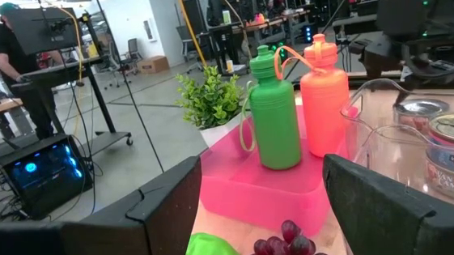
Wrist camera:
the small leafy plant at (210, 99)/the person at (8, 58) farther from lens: person
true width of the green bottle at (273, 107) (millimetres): 68
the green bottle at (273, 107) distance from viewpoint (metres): 0.38
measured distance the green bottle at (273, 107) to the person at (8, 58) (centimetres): 310
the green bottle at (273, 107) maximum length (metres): 0.19
